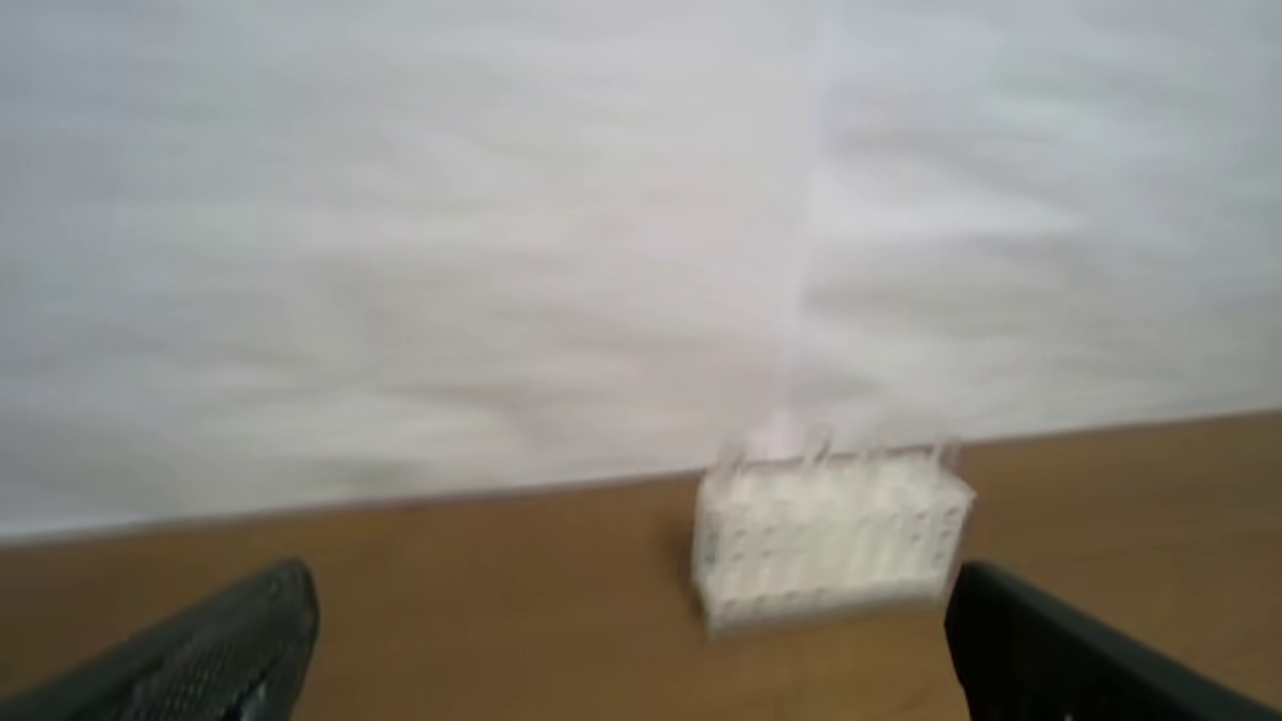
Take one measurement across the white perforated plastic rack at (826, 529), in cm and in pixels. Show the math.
Actual span ≈ 19.3 cm
Edge pixels: (695, 544), (970, 501)
Span in pixels = √((970 - 695)² + (544 - 501)²) = 278 px
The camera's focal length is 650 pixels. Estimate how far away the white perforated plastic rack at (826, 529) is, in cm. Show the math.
Distance from the camera = focal length · actual span / span in pixels = 650 · 19.3 / 278 = 45.1 cm
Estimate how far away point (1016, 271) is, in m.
0.605
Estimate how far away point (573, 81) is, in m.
0.460
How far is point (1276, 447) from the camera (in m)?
0.680
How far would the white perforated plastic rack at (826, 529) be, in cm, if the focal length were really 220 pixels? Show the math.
Distance from the camera = focal length · actual span / span in pixels = 220 · 19.3 / 278 = 15.3 cm
